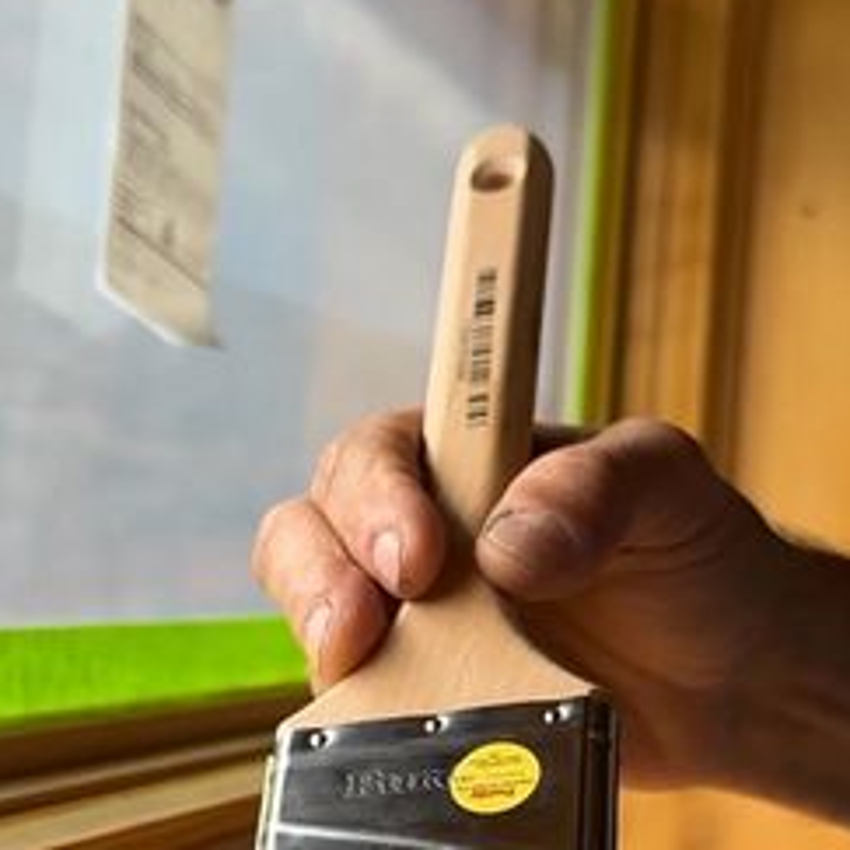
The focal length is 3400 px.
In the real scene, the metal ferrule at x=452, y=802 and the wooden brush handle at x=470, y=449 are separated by 0.09 meters, point to point.
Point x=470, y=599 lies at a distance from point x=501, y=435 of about 0.04 meters.
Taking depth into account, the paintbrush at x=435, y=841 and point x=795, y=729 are 0.39 meters apart.
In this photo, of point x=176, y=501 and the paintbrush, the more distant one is point x=176, y=501.
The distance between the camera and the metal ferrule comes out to 0.72 meters.
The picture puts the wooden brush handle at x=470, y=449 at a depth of 0.77 meters.
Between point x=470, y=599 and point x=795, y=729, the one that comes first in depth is point x=470, y=599.
